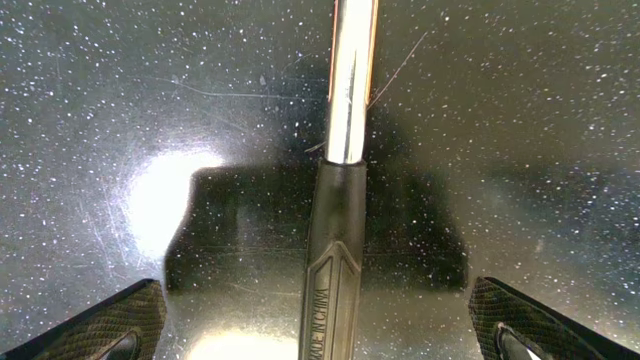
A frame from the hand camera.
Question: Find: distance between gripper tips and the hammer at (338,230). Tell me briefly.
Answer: Measured at the fingertips, my distance to the hammer at (338,230) is 24 mm.

